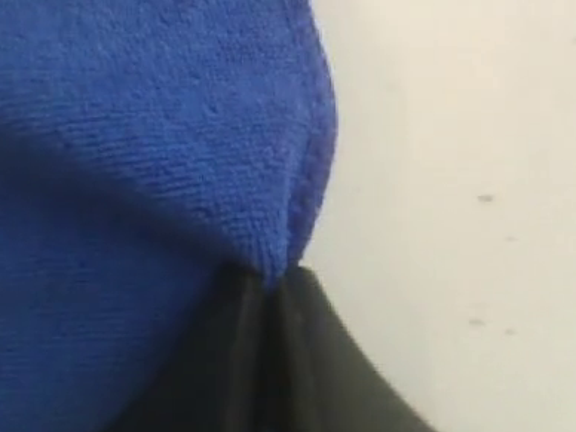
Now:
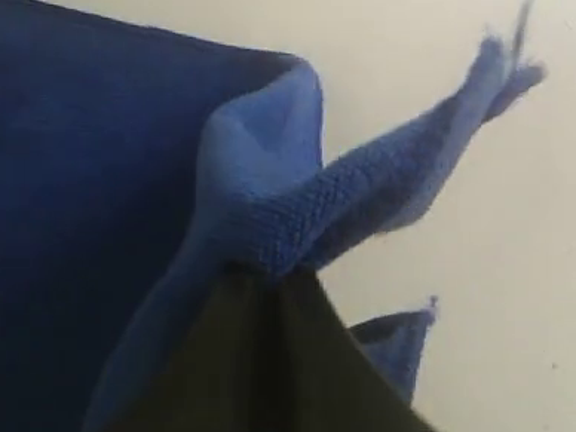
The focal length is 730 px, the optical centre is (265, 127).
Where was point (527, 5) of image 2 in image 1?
out of view
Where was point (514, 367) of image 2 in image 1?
[374, 228]
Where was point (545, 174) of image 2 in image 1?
out of view
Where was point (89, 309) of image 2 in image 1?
out of view
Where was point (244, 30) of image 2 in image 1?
out of view
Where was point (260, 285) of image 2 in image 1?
on the gripper
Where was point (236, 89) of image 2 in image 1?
out of view
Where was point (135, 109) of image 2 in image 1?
out of view
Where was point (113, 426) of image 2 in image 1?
on the gripper
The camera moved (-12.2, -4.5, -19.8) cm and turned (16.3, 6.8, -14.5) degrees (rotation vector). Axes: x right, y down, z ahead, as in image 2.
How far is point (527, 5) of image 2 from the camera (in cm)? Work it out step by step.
In image 1: out of view, so can't triangulate
Depth: about 37.4 cm
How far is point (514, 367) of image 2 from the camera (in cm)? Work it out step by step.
In image 1: (374, 228)
Lens distortion: small
With the camera's turn undone = (374, 228) rotated by (-16.3, -6.8, 14.5) degrees = (234, 466)
Disparity in x = 234 - 514 = -280 px
Pixels from centre = 234 - 265 = -31 px
Depth = (focal length * move right - pixels from centre * move ahead) / disparity = (730 * (-12.2) - (-31) * (-19.8)) / (-280) = (-8906 - 613.8) / (-280) = -9519.8 / (-280) = 34.0 cm
